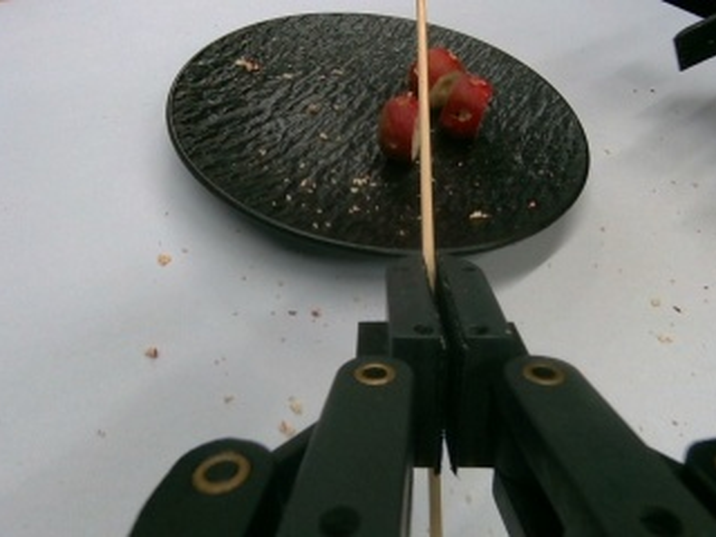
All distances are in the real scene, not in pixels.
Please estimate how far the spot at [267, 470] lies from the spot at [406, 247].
The spot at [267, 470] and the spot at [406, 247] are 13.2 cm apart.
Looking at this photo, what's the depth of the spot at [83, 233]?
The spot at [83, 233] sits 20.1 cm from the camera.
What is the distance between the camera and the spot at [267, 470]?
The z-distance from the camera to the spot at [267, 470] is 5.7 cm.
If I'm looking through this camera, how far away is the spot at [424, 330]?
Along the camera's viewing axis, the spot at [424, 330] is 8.1 cm out.
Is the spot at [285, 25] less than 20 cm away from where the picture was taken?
Nope
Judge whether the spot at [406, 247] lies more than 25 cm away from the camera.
Nope
